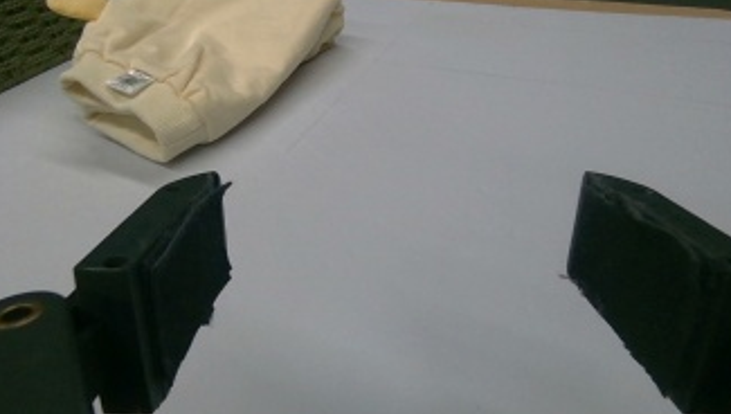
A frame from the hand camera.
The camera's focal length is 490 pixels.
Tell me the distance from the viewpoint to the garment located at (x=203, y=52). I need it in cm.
About 31.6 cm
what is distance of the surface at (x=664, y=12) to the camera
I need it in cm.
About 45.0 cm
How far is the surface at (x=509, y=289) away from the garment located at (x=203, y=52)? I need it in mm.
About 243 mm
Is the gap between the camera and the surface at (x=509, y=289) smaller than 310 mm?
Yep
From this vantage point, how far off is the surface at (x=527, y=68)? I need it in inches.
About 13.8 in
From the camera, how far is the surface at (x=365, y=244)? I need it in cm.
About 22.7 cm
